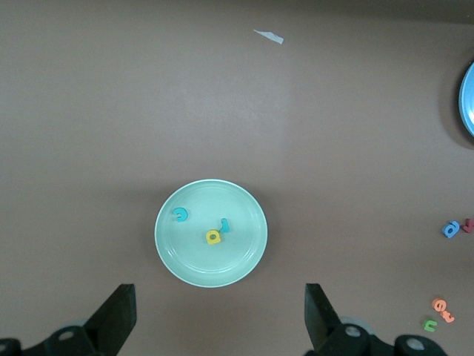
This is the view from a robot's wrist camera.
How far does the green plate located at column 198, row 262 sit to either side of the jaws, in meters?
0.065 to the left

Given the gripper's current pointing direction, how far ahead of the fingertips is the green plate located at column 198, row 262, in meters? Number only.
0.357

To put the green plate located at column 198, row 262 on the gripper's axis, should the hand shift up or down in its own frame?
down

